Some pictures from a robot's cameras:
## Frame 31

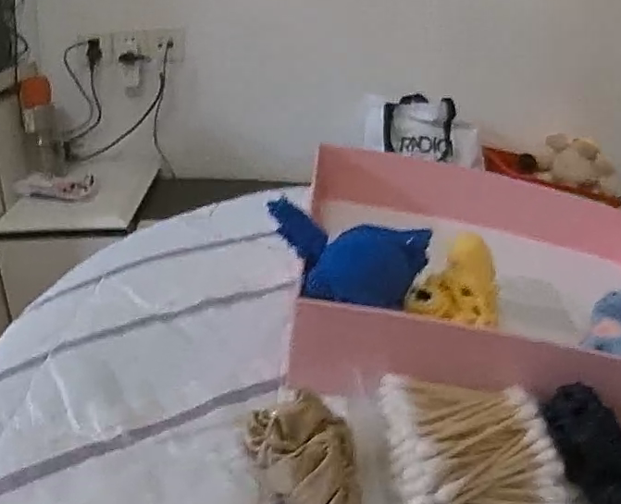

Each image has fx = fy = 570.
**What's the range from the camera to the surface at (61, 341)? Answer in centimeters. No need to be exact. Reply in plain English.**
Depth: 26 cm.

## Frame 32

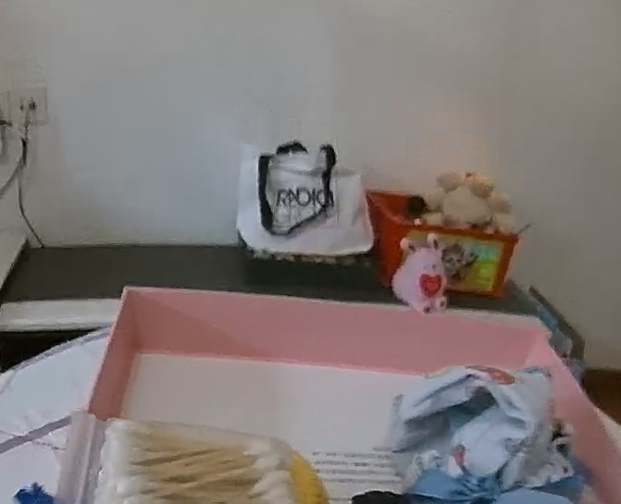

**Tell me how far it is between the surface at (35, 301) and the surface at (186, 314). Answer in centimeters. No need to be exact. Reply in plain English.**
That's roughly 82 cm.

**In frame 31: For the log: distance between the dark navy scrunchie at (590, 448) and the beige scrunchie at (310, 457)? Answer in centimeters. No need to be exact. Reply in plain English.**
Roughly 12 cm in a straight line.

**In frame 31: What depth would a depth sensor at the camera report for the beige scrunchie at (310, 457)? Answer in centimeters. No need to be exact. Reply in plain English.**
That's 19 cm.

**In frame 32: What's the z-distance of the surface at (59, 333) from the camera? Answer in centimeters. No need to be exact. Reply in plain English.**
I'd say 101 cm.

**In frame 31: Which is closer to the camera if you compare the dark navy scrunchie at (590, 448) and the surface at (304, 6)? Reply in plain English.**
Pretty sure it's the dark navy scrunchie at (590, 448).

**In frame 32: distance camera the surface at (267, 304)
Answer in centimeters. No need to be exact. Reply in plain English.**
That's 38 cm.

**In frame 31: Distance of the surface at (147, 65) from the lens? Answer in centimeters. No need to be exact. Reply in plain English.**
Roughly 136 cm from the viewpoint.

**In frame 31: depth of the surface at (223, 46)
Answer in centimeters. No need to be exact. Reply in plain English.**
136 cm from the camera.

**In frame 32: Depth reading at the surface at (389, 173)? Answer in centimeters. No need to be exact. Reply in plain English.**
About 146 cm.

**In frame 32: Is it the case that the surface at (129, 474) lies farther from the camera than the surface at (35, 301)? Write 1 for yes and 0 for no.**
0

